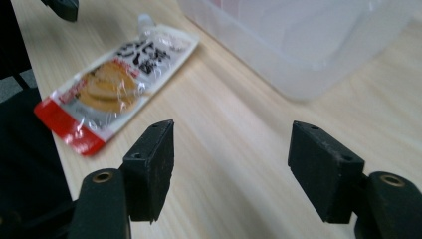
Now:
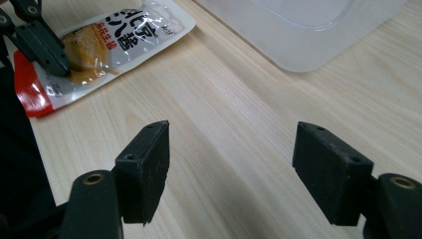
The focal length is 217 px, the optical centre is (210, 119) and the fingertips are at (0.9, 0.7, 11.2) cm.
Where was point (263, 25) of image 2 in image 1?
[266, 58]
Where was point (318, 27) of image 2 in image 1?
[315, 65]
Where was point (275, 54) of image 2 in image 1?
[277, 82]
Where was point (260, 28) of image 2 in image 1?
[263, 60]
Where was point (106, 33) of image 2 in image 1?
[125, 65]
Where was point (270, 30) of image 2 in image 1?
[272, 63]
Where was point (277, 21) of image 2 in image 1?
[278, 57]
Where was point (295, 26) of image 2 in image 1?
[294, 63]
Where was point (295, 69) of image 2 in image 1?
[296, 95]
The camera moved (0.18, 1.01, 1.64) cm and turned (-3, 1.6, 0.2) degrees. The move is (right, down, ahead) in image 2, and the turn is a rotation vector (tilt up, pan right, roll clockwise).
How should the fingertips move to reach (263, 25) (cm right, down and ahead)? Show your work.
Same point in image 1: (266, 58)
Lens distortion: small
With the camera's turn undone = (266, 58) rotated by (3, -1.6, -0.2) degrees = (260, 46)
Parallax in y = 46 - 25 = 21 px
Pixels from centre = 46 - 119 = -73 px
Depth = (focal length · move down - pixels from centre · move ahead) / parallax = (217 · 1.01 - (-73) · 1.64) / 21 = (219.17 - (-119.72)) / 21 = 338.89 / 21 = 16.1 cm
Right of the camera = (x - centre x) · depth / focal length = (263 - 210) · 16.1 / 217 = 3.9 cm
Down from the camera = (y - centre y) · depth / focal length = (25 - 119) · 16.1 / 217 = -7.0 cm
From the fingertips = (right, down, depth) - fingertips = (3.9, -7.0, 16.1) - (0.9, 0.7, 11.2) = (3.0, -7.7, 4.9) cm
Is that point where the fingertips would close? no
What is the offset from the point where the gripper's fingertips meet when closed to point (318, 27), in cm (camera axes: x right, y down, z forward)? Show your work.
Same point in image 1: (315, 65)
Lens distortion: small
With the camera's turn undone = (315, 65) rotated by (3, -1.6, -0.2) degrees = (309, 53)
Parallax in y = 53 - 27 = 26 px
Pixels from centre = 53 - 119 = -66 px
Depth = (focal length · move down - pixels from centre · move ahead) / parallax = (217 · 1.01 - (-66) · 1.64) / 26 = (219.17 - (-108.24)) / 26 = 327.41 / 26 = 12.6 cm
Right of the camera = (x - centre x) · depth / focal length = (318 - 210) · 12.6 / 217 = 6.3 cm
Down from the camera = (y - centre y) · depth / focal length = (27 - 119) · 12.6 / 217 = -5.3 cm
From the fingertips = (right, down, depth) - fingertips = (6.3, -5.3, 12.6) - (0.9, 0.7, 11.2) = (5.4, -6.0, 1.4) cm
Is that point where the fingertips would close? no
